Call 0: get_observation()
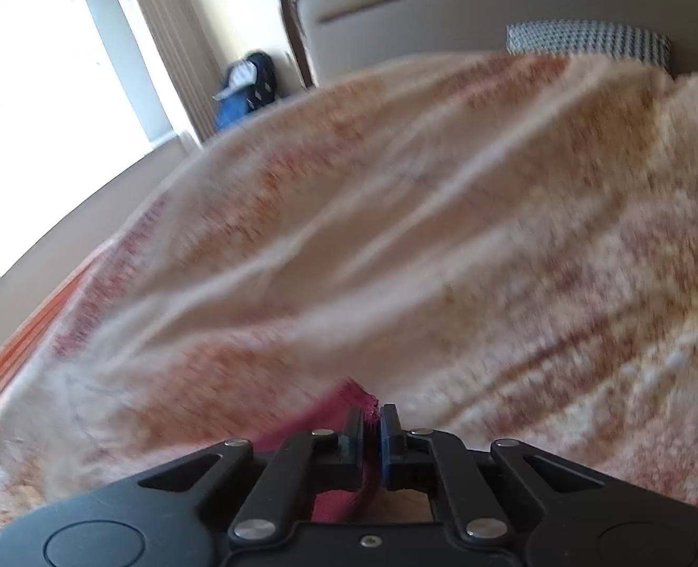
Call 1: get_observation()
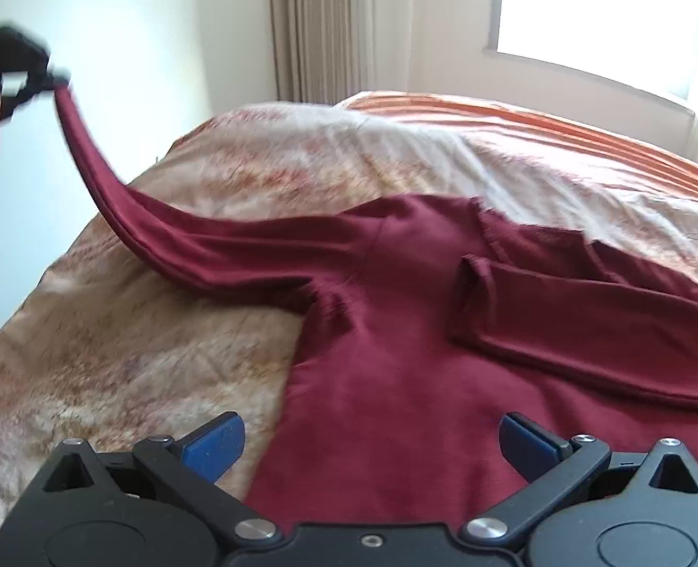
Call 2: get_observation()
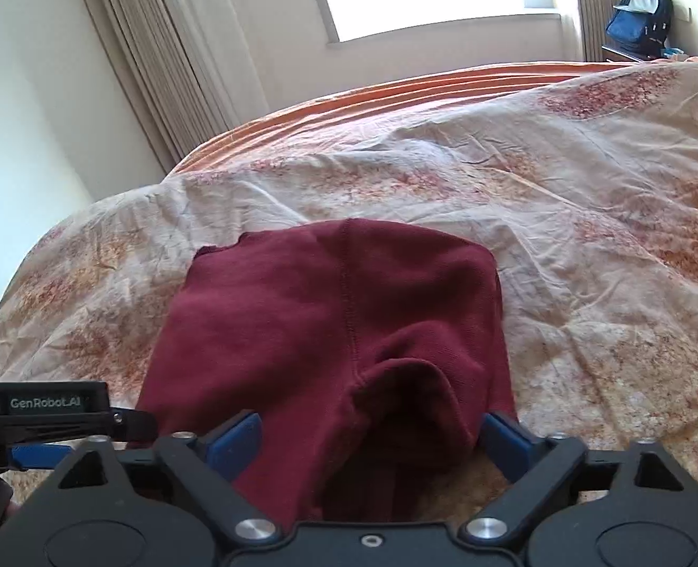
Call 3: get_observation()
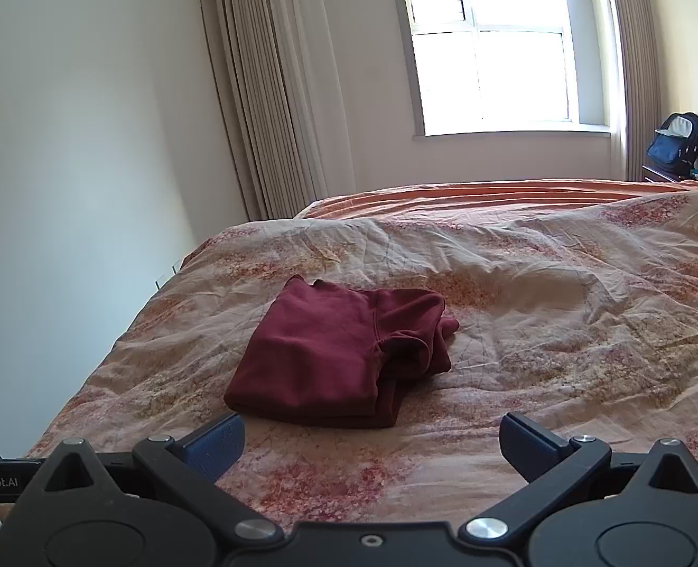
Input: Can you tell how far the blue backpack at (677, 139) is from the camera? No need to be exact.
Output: approximately 1692 millimetres
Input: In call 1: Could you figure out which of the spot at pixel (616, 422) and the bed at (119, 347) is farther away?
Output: the bed at (119, 347)
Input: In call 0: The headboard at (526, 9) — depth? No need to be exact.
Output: approximately 772 millimetres
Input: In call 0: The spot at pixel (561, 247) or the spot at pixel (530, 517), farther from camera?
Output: the spot at pixel (561, 247)
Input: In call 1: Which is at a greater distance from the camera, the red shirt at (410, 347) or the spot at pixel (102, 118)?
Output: the spot at pixel (102, 118)
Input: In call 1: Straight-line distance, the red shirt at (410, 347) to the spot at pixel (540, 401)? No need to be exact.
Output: approximately 111 millimetres
